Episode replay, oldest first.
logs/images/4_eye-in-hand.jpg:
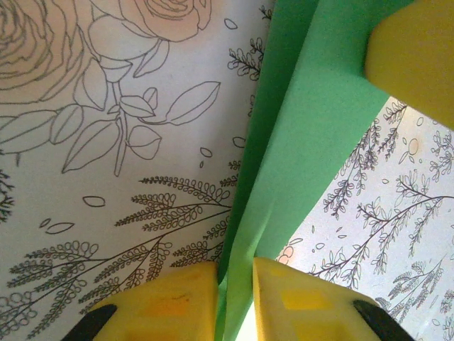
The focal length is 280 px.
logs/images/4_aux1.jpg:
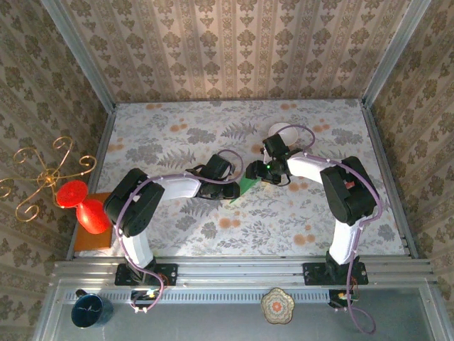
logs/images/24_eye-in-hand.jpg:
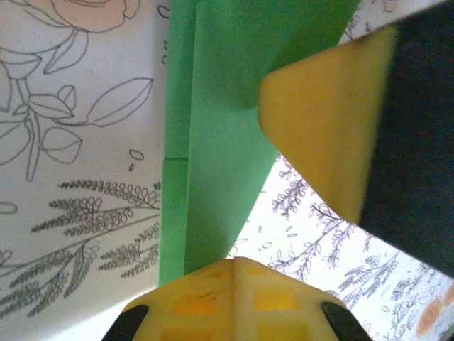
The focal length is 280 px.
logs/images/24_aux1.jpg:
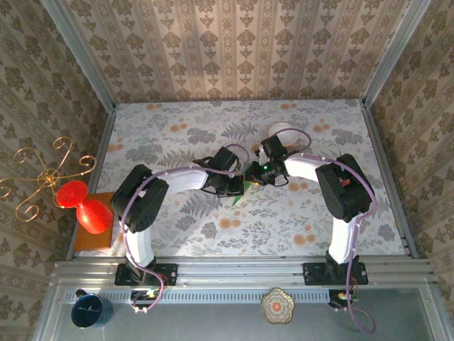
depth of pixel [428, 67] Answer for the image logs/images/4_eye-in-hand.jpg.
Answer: 5.7 centimeters
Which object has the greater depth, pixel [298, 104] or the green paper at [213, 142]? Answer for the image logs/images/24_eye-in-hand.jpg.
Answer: The green paper at [213, 142]
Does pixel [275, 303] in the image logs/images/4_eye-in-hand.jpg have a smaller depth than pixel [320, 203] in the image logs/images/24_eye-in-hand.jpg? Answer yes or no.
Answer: Yes
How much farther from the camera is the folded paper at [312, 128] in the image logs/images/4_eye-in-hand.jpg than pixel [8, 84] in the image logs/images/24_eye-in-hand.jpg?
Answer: 2.8 centimeters
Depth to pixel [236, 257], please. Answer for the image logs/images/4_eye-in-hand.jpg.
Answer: 9.1 centimeters
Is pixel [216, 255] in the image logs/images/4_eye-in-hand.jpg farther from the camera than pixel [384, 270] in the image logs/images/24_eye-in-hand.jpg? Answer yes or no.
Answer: No
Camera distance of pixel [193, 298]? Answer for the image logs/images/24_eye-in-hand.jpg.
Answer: 6.9 centimeters
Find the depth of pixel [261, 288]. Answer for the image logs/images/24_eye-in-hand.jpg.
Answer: 7.1 centimeters
